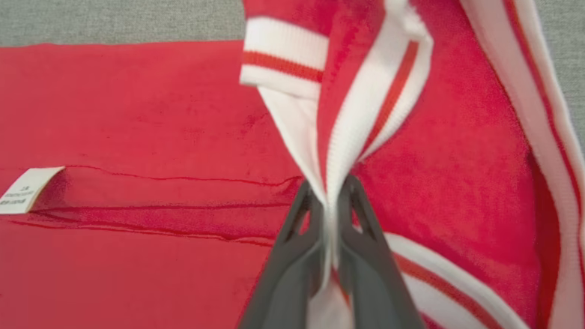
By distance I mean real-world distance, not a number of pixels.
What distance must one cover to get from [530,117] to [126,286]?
0.222 meters

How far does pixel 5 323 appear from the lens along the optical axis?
21.7cm

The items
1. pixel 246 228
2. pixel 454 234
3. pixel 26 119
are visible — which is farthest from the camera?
pixel 26 119

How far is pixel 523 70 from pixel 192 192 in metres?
0.174

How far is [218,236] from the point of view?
193mm

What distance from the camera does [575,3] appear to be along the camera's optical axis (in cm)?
17.7

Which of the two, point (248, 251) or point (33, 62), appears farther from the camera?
point (33, 62)

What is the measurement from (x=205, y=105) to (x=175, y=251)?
7.7 cm

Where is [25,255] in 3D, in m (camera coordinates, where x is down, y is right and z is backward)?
(0.049, -0.143, -0.205)

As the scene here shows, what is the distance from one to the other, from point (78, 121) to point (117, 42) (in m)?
0.052

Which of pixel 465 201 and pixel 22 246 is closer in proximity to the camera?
pixel 465 201

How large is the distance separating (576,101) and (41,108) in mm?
288

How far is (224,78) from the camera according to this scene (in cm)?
19.8

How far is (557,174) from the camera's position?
17.1 cm

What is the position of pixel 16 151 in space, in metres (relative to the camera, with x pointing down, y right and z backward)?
(-0.008, -0.156, -0.215)

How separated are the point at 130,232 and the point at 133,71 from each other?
0.288ft

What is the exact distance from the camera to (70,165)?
207mm

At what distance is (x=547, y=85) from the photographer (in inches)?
6.72

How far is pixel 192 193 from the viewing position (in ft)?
0.634

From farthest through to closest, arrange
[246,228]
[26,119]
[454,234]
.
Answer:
[26,119] > [246,228] > [454,234]

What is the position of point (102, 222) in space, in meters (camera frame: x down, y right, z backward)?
(0.031, -0.101, -0.202)

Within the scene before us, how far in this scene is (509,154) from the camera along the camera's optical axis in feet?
0.567

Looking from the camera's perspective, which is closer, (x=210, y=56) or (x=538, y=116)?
(x=538, y=116)
